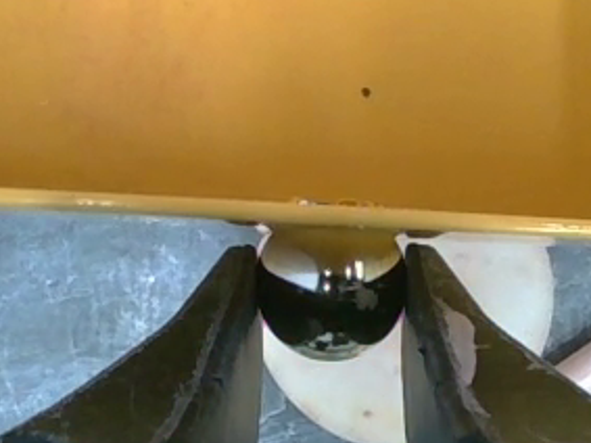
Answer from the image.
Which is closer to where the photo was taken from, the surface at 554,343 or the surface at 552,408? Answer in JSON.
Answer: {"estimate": "surface at 552,408"}
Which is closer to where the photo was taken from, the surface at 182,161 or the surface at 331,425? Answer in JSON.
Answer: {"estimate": "surface at 182,161"}
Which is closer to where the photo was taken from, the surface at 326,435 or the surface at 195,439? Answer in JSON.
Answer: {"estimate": "surface at 195,439"}
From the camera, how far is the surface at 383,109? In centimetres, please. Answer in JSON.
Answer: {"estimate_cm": 18.0}
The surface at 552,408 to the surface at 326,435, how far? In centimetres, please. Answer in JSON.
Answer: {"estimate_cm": 20.1}
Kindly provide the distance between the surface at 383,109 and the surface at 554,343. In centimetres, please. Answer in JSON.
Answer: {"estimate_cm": 13.0}
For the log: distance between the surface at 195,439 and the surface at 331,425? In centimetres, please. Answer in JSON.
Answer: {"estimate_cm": 19.0}
